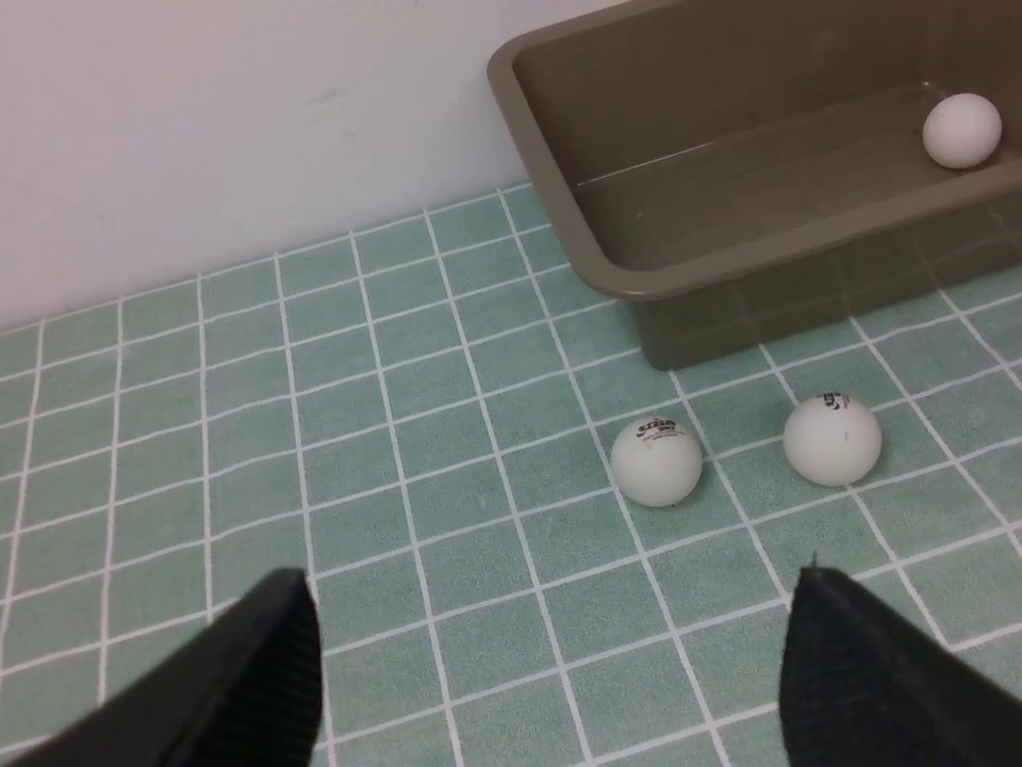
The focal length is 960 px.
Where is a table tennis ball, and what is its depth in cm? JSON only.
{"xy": [830, 438], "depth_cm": 40.2}
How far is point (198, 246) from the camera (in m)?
0.590
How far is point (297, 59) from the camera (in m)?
0.523
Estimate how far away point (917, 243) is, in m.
0.442
